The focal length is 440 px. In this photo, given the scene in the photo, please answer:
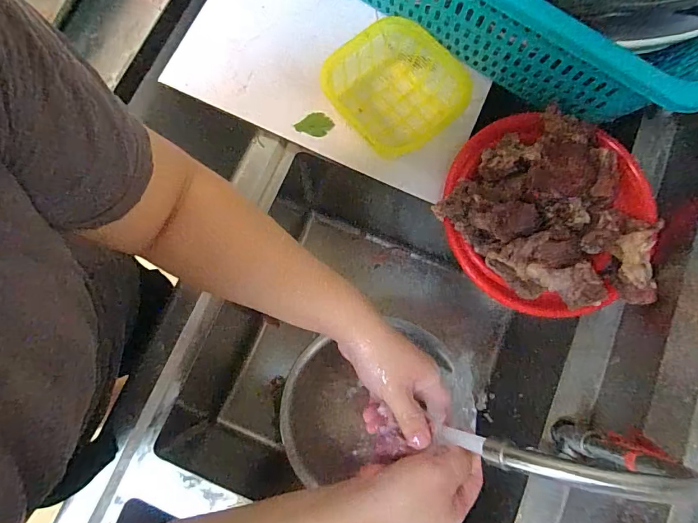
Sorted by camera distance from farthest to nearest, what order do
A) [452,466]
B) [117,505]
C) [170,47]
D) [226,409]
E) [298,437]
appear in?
[226,409] > [298,437] > [170,47] > [117,505] > [452,466]

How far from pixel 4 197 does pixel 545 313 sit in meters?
0.561

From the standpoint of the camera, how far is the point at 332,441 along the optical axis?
0.709m

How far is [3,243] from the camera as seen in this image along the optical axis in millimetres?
233

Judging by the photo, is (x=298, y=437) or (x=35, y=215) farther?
(x=298, y=437)

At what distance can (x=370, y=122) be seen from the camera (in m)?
0.636

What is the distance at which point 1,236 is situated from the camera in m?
0.231

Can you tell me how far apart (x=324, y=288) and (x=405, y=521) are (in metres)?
0.209

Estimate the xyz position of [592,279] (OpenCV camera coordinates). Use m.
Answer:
(0.293, 0.021, 0.528)

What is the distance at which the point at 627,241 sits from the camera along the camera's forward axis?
0.544 meters

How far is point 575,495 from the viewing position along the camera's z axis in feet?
1.649

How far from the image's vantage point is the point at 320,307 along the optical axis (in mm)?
408

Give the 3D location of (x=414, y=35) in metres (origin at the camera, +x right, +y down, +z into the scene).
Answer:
(0.093, -0.323, 0.627)

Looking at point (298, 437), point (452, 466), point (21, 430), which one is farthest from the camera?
point (298, 437)

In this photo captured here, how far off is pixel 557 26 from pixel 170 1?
539 mm

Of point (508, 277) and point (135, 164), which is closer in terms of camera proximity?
point (135, 164)

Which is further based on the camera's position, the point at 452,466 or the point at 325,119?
the point at 325,119

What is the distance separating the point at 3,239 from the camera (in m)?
0.232

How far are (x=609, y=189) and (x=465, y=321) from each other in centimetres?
36.0

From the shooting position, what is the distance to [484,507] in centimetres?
55.4

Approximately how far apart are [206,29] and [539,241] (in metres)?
0.563

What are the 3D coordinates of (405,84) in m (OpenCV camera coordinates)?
(0.085, -0.264, 0.656)

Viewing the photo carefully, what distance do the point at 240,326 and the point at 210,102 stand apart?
1.330 feet
